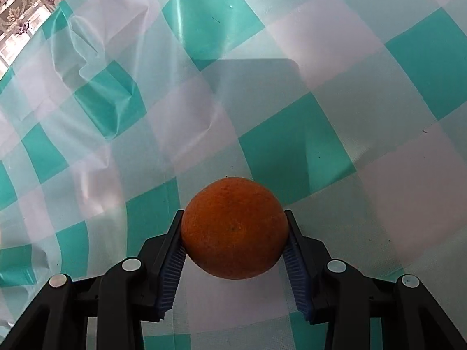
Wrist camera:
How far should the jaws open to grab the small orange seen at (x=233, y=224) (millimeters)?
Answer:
Around 41 mm
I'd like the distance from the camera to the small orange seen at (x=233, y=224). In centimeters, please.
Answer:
Around 8.6 cm
